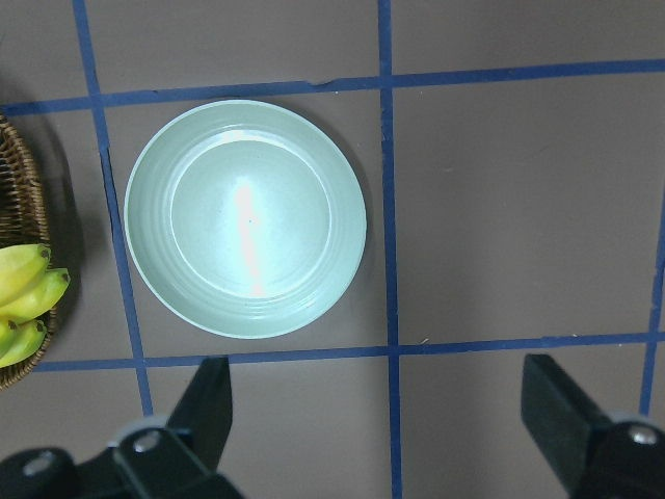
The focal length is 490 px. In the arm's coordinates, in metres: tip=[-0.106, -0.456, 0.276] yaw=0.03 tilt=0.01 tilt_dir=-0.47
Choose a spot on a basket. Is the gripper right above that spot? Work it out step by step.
Basket: at (11, 155)
Going straight down, the gripper lands at: (358, 231)
Offset right in the picture ≈ -0.284 m
Offset up in the picture ≈ 0.068 m
Picture right, in the arm's axes = (cos(yaw), sin(yaw)) = (cos(0.03), sin(0.03)) = (1.000, 0.030)
Picture up, in the arm's axes = (-sin(yaw), cos(yaw)) = (-0.030, 1.000)
Move = offset right × picture right + offset up × picture up = -0.284 × (1.000, 0.030) + 0.068 × (-0.030, 1.000) = (-0.286, 0.059) m
Goal = tip + move = (-0.106, -0.456) + (-0.286, 0.059) = (-0.392, -0.397) m
Length of the move = √((-0.286)² + 0.059²) = 0.292 m
Lined up (within 0.02 m)? 0.292 ≥ 0.02, so no
